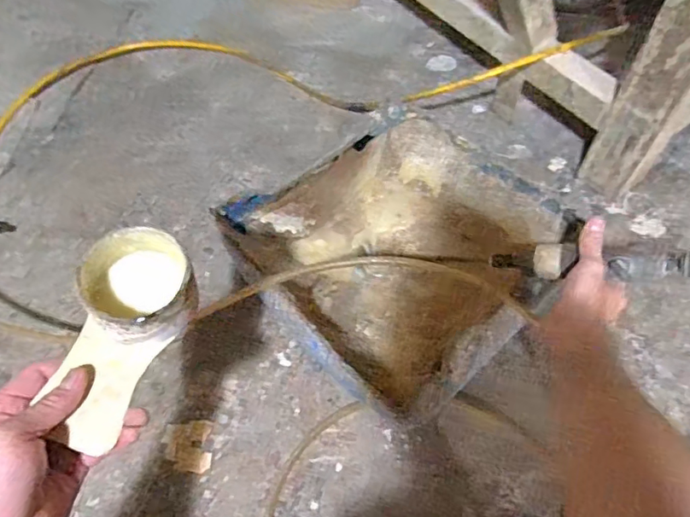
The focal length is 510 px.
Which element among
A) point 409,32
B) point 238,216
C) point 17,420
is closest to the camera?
point 17,420

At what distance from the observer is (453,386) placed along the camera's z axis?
597 mm

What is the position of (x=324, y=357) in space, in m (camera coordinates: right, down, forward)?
(-0.024, 0.117, 0.608)

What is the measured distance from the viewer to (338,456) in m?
0.66

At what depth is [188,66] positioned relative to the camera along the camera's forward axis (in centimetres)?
106.8

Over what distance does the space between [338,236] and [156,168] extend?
1.219 feet

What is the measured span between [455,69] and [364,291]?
542mm

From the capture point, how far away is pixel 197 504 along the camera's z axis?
2.115ft

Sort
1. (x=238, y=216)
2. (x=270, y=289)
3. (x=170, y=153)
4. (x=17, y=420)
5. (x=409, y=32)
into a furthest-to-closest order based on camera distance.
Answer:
(x=409, y=32)
(x=170, y=153)
(x=238, y=216)
(x=270, y=289)
(x=17, y=420)

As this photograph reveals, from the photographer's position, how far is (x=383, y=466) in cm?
65.8

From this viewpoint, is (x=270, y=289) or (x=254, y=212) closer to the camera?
(x=270, y=289)

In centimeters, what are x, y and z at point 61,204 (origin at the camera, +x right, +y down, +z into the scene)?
(-48.7, -9.3, 88.1)

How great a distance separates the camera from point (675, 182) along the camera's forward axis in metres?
0.87

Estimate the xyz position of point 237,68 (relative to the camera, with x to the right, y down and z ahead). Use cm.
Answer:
(-22.1, -39.3, 106.2)

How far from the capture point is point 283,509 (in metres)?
0.64

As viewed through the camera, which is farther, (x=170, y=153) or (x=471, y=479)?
(x=170, y=153)

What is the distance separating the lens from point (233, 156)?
93.2 centimetres

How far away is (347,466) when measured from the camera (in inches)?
25.92

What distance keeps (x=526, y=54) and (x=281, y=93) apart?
0.46 metres

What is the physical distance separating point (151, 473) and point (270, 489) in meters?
0.16

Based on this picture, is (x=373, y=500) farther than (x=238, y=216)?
No

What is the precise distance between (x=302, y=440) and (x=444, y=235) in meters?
0.37

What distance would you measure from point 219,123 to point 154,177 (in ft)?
0.54
